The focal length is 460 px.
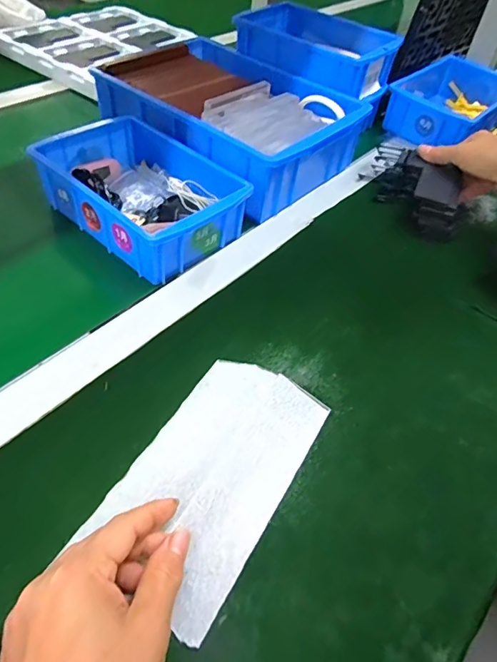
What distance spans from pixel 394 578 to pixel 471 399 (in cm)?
16.6

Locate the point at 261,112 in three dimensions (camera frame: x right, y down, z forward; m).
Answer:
(0.015, -0.248, 0.527)

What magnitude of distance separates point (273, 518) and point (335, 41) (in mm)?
672

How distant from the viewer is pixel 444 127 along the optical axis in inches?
25.91

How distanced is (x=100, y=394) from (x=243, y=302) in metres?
0.168

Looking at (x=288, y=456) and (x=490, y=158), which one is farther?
(x=490, y=158)

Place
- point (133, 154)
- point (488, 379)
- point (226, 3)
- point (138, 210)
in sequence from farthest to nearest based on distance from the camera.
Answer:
point (226, 3) > point (133, 154) > point (138, 210) > point (488, 379)

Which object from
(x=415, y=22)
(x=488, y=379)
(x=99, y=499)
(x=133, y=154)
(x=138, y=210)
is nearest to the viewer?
(x=99, y=499)

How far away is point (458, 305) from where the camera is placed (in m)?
0.469

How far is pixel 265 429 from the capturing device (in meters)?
0.347

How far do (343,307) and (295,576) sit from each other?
0.251 m

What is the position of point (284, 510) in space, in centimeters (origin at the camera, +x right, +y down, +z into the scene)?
(2.4, 12.0, 30.9)

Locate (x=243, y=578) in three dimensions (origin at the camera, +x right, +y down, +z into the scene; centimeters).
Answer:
(-0.3, 14.9, 28.1)

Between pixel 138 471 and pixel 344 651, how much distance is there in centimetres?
16.4

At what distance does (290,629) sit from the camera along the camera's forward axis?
0.265 meters

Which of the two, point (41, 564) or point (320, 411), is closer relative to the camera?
point (41, 564)

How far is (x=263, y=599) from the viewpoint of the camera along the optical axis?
0.273 metres

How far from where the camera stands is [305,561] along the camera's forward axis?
0.290 meters

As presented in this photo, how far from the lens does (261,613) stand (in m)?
0.268

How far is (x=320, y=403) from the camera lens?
36.9 centimetres

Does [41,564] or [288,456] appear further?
[288,456]

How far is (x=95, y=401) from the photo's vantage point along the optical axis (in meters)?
0.346

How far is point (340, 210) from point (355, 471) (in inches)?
13.02
